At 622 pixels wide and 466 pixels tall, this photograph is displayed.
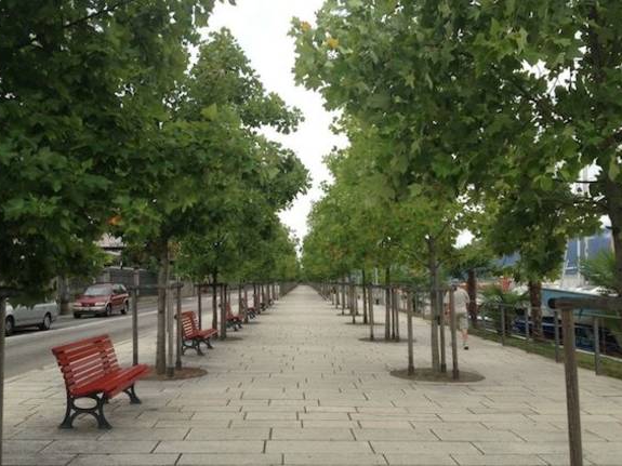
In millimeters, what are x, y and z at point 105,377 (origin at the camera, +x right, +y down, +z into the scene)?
(-2518, 1776, 8604)

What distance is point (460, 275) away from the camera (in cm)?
2617

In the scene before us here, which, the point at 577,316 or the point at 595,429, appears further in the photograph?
the point at 577,316

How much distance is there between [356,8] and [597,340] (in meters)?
8.66

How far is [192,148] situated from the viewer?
17.8 feet

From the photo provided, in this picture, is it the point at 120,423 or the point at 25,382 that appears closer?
the point at 120,423

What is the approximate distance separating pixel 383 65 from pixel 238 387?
7.01m

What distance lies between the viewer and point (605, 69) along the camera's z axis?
4153mm

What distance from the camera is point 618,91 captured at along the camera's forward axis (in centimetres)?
406

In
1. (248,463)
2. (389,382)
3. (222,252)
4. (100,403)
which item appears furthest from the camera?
(222,252)

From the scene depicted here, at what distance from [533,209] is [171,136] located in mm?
2765

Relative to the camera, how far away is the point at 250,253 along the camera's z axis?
19.6 m

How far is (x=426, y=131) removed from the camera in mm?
4802

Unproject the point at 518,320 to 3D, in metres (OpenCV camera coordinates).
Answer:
(5.59, 2.36, 18.87)

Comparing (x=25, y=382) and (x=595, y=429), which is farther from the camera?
(x=25, y=382)

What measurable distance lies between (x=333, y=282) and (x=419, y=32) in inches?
1622

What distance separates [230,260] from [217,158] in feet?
42.9

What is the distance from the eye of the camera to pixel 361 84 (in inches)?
189

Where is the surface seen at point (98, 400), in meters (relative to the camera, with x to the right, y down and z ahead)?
(-2.31, 1.83, 7.65)

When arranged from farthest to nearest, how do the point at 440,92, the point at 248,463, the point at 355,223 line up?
the point at 355,223, the point at 248,463, the point at 440,92

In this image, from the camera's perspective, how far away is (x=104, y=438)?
725cm

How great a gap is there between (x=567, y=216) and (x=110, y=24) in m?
3.62

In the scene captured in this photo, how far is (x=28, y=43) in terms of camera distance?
4.75 meters
